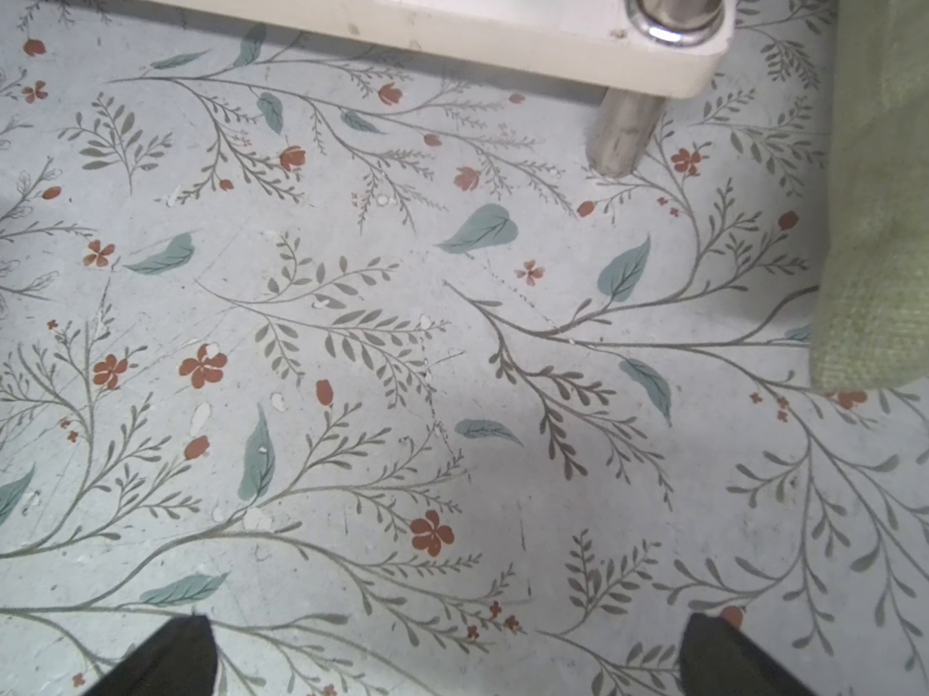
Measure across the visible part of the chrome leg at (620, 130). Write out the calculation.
Actual size ≈ 2.2 cm
Edges: (596, 121), (648, 142)
Apparent size = √((648 - 596)² + (142 - 121)²) = 56 px
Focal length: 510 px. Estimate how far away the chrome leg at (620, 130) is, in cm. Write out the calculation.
Depth = focal length · actual size / apparent size = 510 · 2.2 / 56 = 20.0 cm
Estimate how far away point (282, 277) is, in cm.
21.0
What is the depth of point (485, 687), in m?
0.164
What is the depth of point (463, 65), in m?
0.243
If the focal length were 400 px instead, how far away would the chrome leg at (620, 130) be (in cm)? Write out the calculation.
Depth = focal length · actual size / apparent size = 400 · 2.2 / 56 = 15.7 cm
